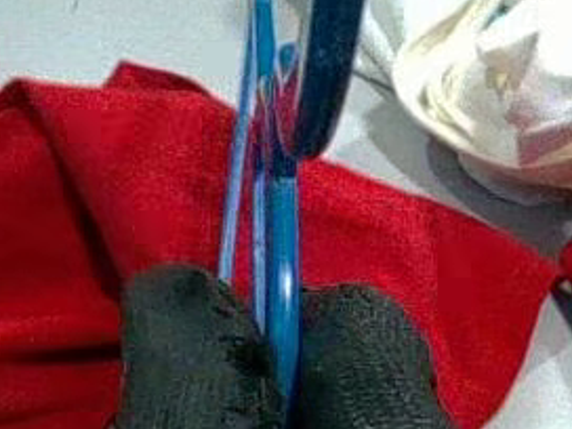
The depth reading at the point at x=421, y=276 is 9.6 inches.
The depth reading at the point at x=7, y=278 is 8.1 inches.
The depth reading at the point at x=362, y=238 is 9.4 inches.
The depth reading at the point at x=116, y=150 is 8.2 inches.
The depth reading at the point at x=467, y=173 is 13.9 inches.
